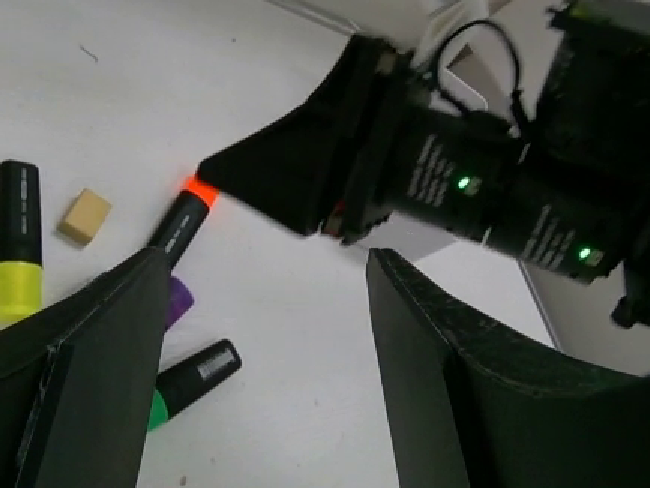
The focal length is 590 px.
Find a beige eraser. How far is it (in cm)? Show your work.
Location: (84, 216)
Endpoints: (69, 240), (98, 195)
Size in the image = sqrt((98 - 69)^2 + (240 - 195)^2) = 54 px
Real size ≈ 3.6 cm
Depth = focal length * real size / size in the image = 590 * 3.6 / 54 = 39.3 cm
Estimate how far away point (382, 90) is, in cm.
25.7
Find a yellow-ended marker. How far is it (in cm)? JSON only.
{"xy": [14, 240], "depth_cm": 33.9}
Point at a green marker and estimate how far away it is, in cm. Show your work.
Location: (198, 367)
Endpoints: (176, 365), (199, 399)
Size in the image = sqrt((199 - 176)^2 + (399 - 365)^2) = 41 px
Real size ≈ 2.6 cm
Depth = focal length * real size / size in the image = 590 * 2.6 / 41 = 37.4 cm
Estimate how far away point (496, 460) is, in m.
0.06
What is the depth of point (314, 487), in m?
0.41
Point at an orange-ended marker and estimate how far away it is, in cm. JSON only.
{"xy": [179, 222], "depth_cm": 42.8}
